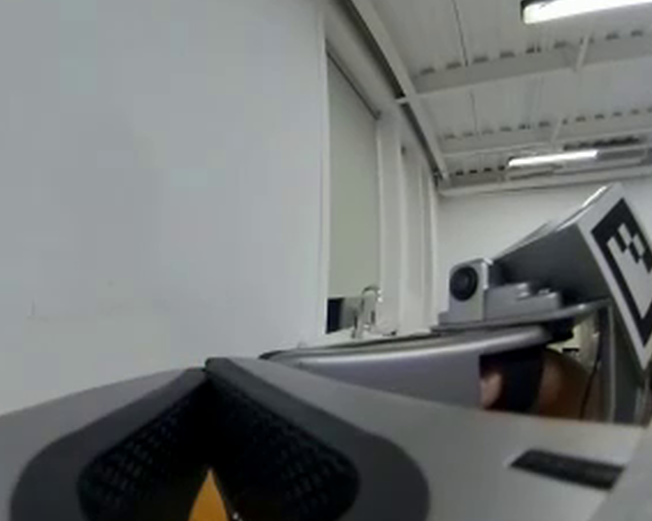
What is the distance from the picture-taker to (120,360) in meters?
0.608

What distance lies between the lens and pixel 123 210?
0.602 meters

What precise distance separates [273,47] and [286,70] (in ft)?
0.381

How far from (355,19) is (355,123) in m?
0.744

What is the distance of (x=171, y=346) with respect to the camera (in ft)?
2.417

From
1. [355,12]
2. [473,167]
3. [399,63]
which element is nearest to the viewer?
[355,12]

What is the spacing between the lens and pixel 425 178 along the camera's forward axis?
4.425 metres

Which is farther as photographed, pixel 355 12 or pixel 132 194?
pixel 355 12

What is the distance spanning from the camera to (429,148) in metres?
4.390

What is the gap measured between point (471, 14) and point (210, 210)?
2.656 metres

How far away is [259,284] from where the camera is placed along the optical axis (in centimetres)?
106.6

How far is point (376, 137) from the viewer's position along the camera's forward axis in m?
3.120

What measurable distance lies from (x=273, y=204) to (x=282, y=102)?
0.407m

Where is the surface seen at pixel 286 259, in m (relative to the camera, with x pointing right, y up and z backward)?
(-0.131, 0.003, -1.228)

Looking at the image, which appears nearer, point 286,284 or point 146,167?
point 146,167

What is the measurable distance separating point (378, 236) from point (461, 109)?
1.836 m

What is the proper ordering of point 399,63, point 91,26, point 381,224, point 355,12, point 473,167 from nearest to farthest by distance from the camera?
point 91,26 → point 355,12 → point 399,63 → point 381,224 → point 473,167

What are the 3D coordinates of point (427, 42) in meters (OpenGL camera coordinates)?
(0.942, 1.691, -2.664)

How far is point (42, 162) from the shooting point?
43.4cm

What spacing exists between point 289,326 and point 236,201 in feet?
1.645

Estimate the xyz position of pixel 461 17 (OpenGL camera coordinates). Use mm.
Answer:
(1159, 1714, -2375)

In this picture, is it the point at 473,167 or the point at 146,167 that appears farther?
the point at 473,167

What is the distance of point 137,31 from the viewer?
0.605 meters
